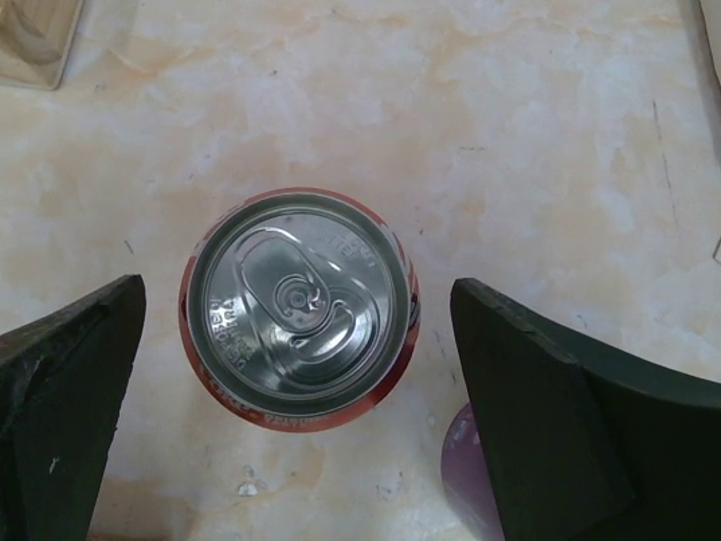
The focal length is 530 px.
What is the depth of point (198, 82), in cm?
26.3
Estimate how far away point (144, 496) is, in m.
0.221
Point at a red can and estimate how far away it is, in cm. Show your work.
Pixel: (300, 296)
Edges: (299, 188), (299, 431)
Size in the image = 431 - 188 = 243 px
Actual size ≈ 5.9 cm
Depth = focal length · actual size / size in the image = 530 · 5.9 / 243 = 12.9 cm
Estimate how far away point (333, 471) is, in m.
0.224
